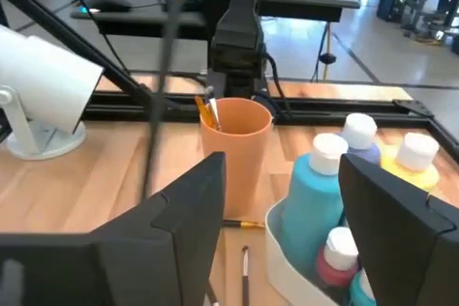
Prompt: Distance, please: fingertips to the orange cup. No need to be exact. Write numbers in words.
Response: twenty-one centimetres

